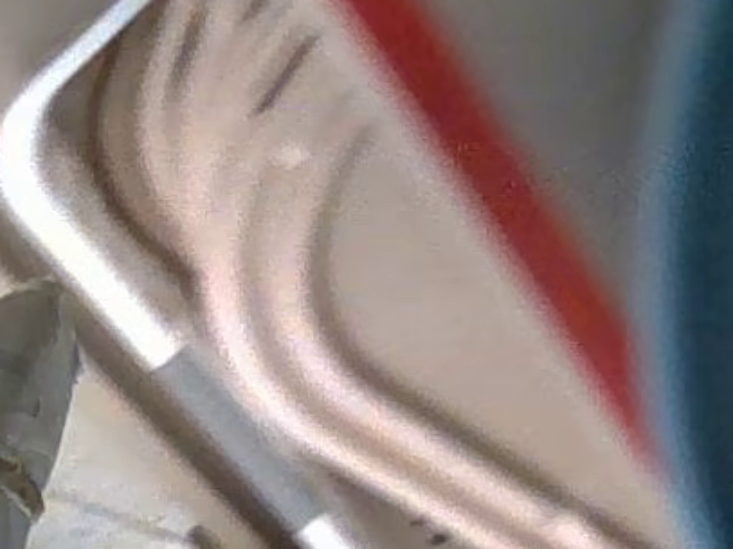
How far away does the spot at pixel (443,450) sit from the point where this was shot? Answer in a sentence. The spot at pixel (443,450) lies at roughly 10.5 in from the camera.
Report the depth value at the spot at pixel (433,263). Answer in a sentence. In this image, the depth of the spot at pixel (433,263) is roughly 10.0 in.
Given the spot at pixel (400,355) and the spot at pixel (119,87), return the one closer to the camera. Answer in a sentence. Of the spot at pixel (400,355) and the spot at pixel (119,87), the shallower in depth is the spot at pixel (400,355).
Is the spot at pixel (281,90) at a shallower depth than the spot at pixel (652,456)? no
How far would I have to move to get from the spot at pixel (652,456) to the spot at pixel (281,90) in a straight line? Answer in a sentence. The 3D distance between the spot at pixel (652,456) and the spot at pixel (281,90) comes to 4.5 in.
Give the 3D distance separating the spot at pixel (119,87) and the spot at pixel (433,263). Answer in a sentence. The straight-line distance between the spot at pixel (119,87) and the spot at pixel (433,263) is 5.2 in.
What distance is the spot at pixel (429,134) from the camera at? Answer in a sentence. Measured from the camera, the spot at pixel (429,134) is 5.7 in away.
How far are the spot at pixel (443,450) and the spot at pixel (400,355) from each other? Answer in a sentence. The actual distance between the spot at pixel (443,450) and the spot at pixel (400,355) is close to 1.0 in.
